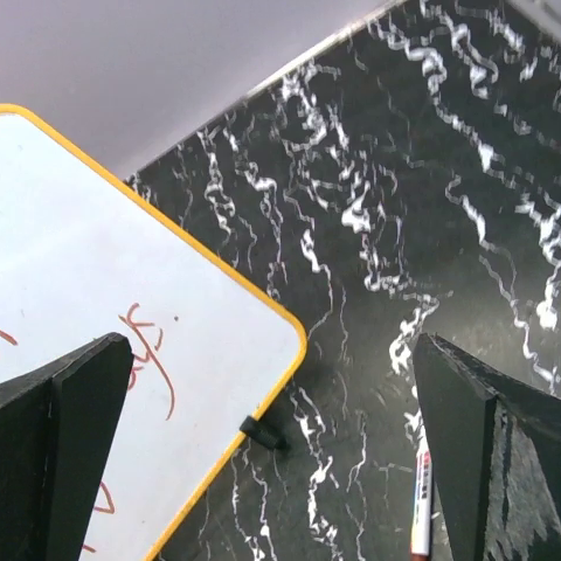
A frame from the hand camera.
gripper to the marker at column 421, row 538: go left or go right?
Right.

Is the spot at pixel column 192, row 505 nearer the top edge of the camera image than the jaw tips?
No.

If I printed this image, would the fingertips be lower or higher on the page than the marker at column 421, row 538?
Higher.

